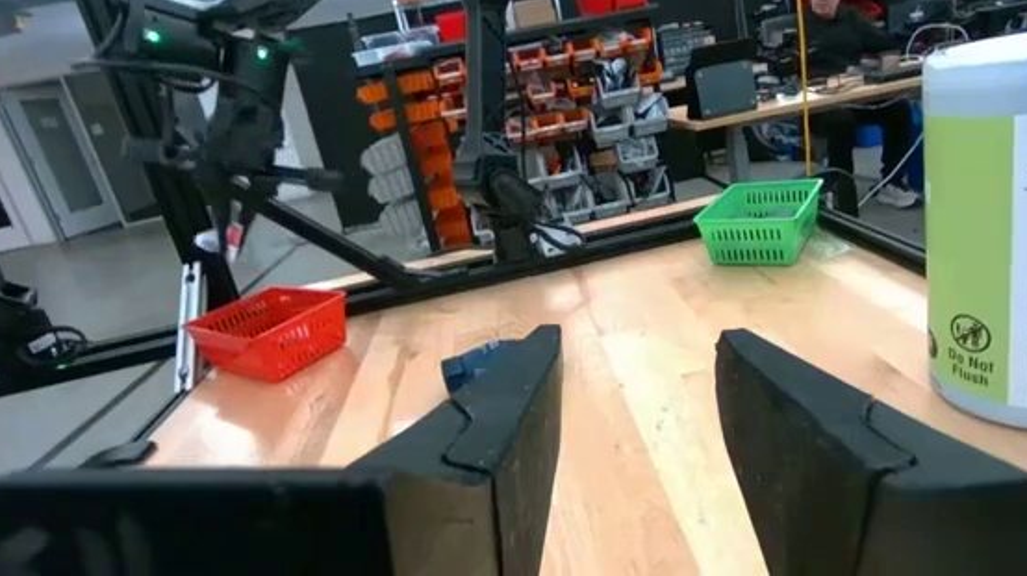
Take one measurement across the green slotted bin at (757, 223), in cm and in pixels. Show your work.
Actual size ≈ 13.0 cm
Opposite edges: (696, 221), (814, 221)
Size in the image = 814 - 696 = 118 px
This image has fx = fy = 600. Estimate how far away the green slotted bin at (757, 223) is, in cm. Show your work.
Depth = focal length * actual size / size in the image = 600 * 13.0 / 118 = 66.1 cm
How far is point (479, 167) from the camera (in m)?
0.709
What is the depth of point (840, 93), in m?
2.389
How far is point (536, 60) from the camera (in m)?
2.303
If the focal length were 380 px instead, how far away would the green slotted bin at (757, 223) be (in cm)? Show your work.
Depth = focal length * actual size / size in the image = 380 * 13.0 / 118 = 41.9 cm
